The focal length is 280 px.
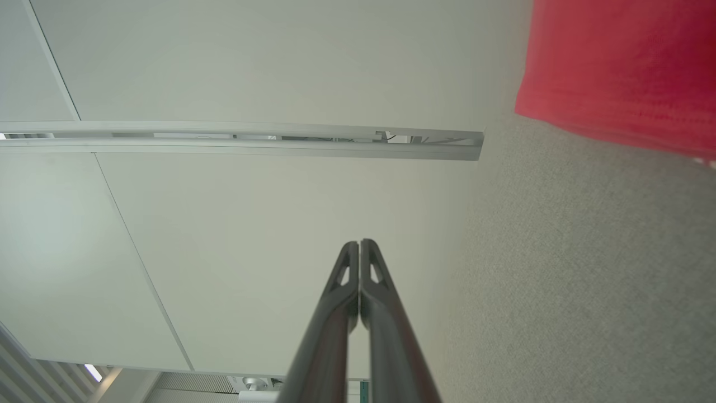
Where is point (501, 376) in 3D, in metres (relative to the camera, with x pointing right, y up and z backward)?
(0.143, -0.152, -0.268)

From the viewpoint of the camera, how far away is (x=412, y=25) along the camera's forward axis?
0.56 meters

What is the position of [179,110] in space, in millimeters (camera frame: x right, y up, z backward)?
(-438, 278, -673)

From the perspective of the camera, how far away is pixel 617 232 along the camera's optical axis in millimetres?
154

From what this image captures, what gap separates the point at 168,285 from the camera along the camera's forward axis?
94.8 cm

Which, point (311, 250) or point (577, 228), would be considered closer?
point (577, 228)

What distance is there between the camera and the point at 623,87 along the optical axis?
0.362 feet

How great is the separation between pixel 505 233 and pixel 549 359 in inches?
4.72

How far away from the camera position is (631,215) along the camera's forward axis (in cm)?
14.6

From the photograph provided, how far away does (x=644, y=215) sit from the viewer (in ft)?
0.46

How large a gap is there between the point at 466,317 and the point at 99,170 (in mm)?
983

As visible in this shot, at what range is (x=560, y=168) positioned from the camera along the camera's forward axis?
0.20m

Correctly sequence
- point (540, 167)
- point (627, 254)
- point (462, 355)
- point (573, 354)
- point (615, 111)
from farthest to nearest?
point (462, 355), point (540, 167), point (573, 354), point (627, 254), point (615, 111)

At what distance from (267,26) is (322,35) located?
118 millimetres

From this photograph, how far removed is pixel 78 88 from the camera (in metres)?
0.66

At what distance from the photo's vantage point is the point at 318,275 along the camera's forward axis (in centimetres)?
89.3

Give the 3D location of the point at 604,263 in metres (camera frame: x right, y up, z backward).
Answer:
(0.150, -0.025, -0.162)

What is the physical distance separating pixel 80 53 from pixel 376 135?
2.392 ft

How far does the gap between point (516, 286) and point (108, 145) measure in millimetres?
963

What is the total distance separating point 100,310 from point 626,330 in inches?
57.80

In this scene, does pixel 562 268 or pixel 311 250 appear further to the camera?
pixel 311 250

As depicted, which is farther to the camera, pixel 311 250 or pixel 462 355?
pixel 311 250

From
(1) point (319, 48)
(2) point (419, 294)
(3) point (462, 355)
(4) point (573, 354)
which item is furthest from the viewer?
(2) point (419, 294)
